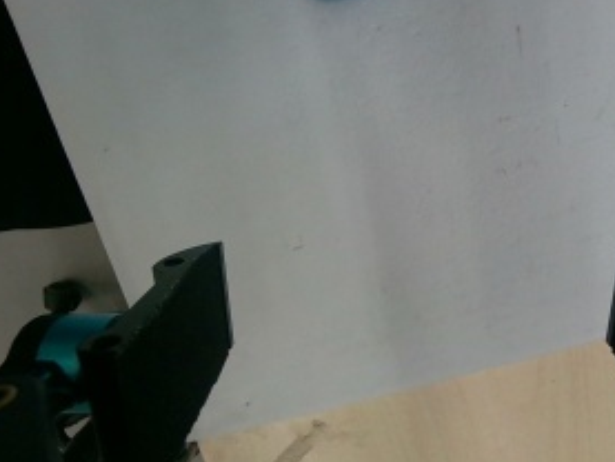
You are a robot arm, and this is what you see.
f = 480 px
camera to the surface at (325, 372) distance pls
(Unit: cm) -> Approx. 28.0 cm
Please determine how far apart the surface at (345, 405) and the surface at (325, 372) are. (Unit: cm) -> Approx. 2.5 cm
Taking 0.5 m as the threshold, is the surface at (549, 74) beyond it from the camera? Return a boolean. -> False
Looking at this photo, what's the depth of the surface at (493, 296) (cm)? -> Approx. 26.5 cm
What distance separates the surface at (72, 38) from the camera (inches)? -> Approx. 9.7 in
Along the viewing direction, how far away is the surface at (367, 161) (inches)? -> Approx. 9.9 in
